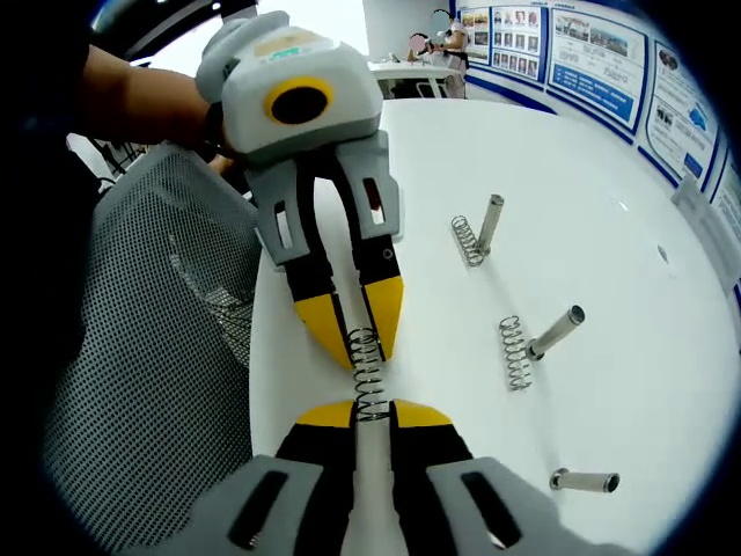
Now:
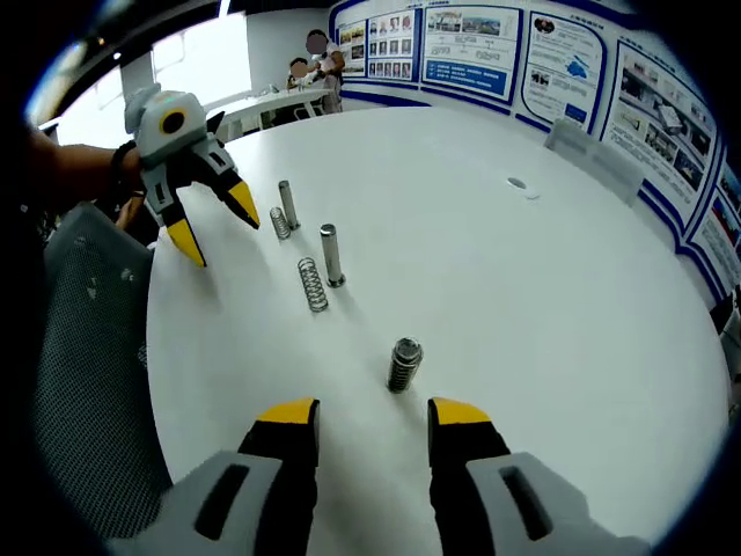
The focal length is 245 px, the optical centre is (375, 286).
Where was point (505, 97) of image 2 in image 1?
[630, 125]
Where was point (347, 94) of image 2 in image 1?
[470, 79]
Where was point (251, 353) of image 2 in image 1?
hidden
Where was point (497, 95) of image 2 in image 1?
[622, 120]
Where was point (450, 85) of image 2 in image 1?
[577, 95]
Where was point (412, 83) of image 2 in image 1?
[538, 84]
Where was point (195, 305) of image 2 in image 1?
hidden
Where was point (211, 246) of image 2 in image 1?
hidden
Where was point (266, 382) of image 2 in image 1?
hidden
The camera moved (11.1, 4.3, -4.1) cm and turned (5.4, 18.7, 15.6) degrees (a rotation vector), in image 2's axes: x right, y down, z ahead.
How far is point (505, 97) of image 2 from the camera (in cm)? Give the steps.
In image 1: (630, 125)
Lens distortion: too large to triangulate
Estimated depth ≈ 142.4 cm
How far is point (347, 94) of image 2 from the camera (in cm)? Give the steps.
In image 1: (470, 79)
Lens distortion: too large to triangulate
Estimated depth ≈ 318.5 cm
